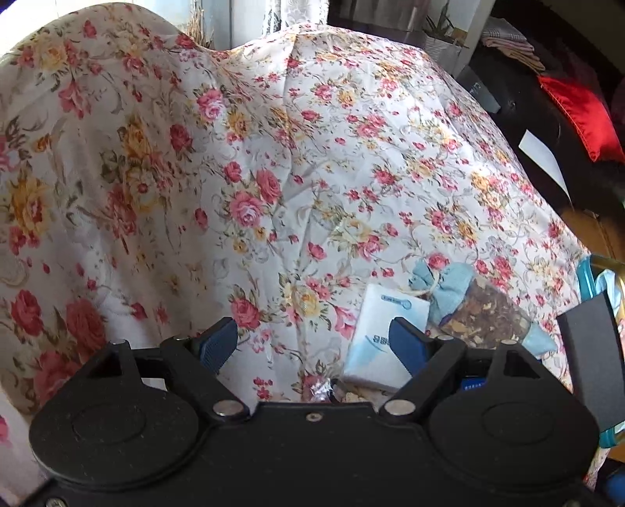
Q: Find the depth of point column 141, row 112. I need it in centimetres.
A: Its depth is about 14.1 cm.
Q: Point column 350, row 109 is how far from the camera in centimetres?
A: Close to 34.0 cm.
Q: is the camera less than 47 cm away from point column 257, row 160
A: yes
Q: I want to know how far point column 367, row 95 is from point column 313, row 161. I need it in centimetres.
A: Close to 16.5 cm.
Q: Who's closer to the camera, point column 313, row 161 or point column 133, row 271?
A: Point column 133, row 271 is closer.
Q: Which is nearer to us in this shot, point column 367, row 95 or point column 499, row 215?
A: Looks like point column 499, row 215.
